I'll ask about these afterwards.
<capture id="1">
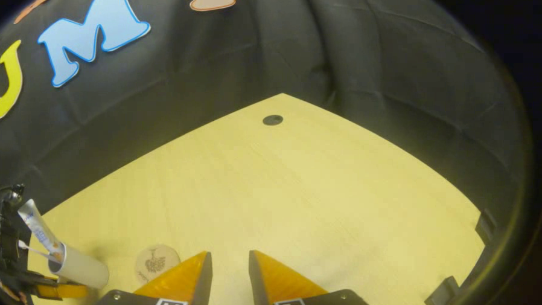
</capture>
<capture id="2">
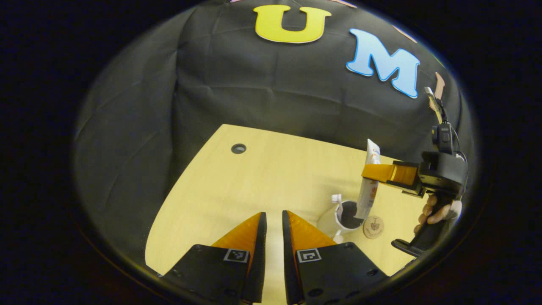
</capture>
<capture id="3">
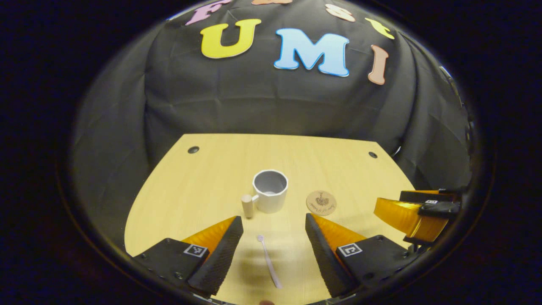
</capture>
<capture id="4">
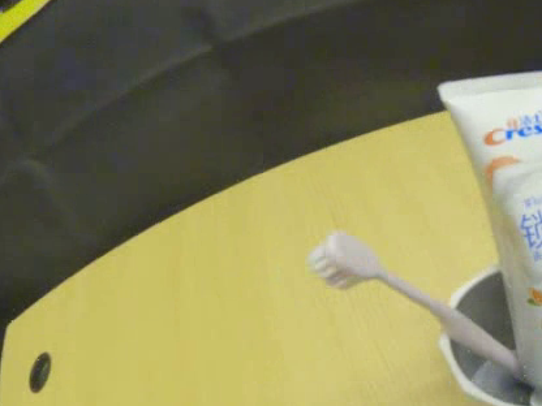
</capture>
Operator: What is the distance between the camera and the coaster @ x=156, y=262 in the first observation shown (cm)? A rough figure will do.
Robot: roughly 20 cm
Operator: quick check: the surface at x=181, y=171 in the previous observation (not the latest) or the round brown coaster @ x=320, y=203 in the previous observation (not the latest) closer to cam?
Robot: the round brown coaster @ x=320, y=203 in the previous observation (not the latest)
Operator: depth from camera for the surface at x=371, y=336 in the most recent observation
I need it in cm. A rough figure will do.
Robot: roughly 29 cm
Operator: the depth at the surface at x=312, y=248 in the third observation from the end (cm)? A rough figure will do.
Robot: roughly 7 cm
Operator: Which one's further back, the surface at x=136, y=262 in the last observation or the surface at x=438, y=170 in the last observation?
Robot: the surface at x=136, y=262 in the last observation
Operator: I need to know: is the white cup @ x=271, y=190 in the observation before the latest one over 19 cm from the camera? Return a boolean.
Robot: true
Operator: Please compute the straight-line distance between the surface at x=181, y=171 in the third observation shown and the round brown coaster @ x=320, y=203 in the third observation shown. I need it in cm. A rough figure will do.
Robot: roughly 51 cm
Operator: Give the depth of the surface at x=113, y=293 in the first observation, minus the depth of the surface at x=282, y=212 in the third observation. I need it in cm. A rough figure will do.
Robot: -30 cm
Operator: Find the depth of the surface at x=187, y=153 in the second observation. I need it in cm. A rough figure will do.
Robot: roughly 88 cm
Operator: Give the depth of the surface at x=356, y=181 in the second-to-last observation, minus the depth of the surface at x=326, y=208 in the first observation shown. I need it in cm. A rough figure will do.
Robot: 17 cm
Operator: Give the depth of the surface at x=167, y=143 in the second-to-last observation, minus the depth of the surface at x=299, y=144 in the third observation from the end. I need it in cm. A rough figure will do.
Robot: 18 cm
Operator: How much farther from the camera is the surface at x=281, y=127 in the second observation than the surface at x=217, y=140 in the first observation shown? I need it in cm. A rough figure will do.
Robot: 18 cm
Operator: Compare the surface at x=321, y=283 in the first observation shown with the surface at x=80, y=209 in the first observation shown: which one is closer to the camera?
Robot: the surface at x=321, y=283 in the first observation shown
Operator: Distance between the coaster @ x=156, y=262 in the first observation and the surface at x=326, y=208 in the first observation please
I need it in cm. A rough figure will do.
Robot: roughly 27 cm
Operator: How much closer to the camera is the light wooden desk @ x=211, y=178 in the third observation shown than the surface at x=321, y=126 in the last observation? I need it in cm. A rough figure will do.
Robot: 17 cm
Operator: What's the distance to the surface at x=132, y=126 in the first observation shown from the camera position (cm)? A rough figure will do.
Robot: roughly 45 cm
